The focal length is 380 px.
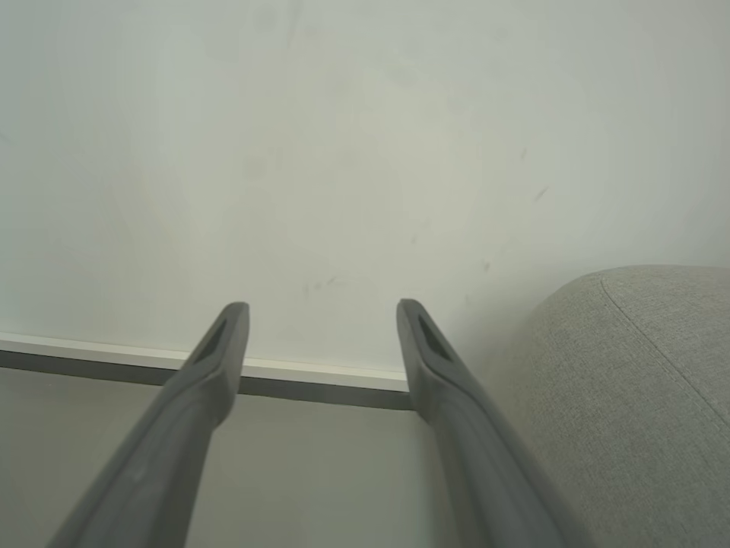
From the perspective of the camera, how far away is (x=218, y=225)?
0.41 metres

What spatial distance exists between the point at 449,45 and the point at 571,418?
1.006 ft

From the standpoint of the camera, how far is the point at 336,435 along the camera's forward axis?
48.4cm

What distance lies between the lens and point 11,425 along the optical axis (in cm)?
42.6

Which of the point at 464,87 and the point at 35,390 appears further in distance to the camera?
the point at 35,390

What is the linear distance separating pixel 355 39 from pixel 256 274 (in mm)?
256

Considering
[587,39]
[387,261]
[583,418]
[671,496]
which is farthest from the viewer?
[387,261]

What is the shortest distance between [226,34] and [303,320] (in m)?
0.30

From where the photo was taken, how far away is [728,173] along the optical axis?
0.37 m

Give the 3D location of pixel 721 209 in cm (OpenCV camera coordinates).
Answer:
(34.7, -6.2, 38.5)

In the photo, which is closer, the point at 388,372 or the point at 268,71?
the point at 268,71

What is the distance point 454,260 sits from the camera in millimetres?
422

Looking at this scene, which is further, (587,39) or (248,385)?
(248,385)

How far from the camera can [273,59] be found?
0.34 metres

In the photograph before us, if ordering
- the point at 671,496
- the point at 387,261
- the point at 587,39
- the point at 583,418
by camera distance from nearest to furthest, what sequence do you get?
1. the point at 671,496
2. the point at 583,418
3. the point at 587,39
4. the point at 387,261

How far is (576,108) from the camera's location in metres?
0.35

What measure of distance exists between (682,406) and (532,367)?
122 millimetres

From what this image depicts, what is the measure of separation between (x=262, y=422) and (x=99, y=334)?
26.0 cm

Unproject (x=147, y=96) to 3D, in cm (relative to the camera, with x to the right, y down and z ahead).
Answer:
(-20.9, -17.0, 35.4)

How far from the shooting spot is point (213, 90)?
352 millimetres

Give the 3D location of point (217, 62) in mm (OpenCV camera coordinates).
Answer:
(-134, -191, 341)

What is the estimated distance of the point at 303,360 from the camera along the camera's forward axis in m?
0.50

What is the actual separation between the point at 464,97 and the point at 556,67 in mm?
77
